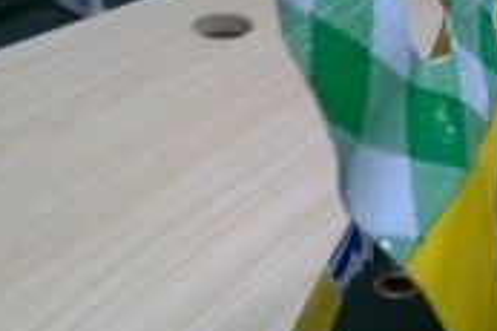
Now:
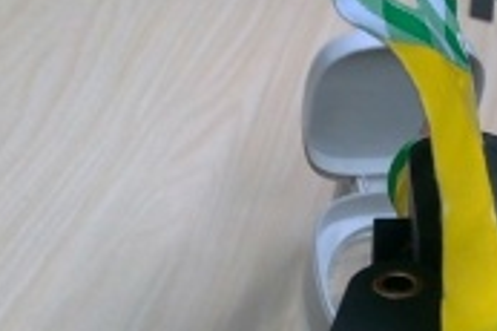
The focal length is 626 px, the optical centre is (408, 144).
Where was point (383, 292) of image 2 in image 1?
on the gripper
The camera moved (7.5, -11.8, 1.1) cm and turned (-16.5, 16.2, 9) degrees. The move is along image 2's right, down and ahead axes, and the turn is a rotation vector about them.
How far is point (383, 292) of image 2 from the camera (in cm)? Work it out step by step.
Match in image 1: it moves with the camera, so can't triangulate
Depth ~ 7.4 cm
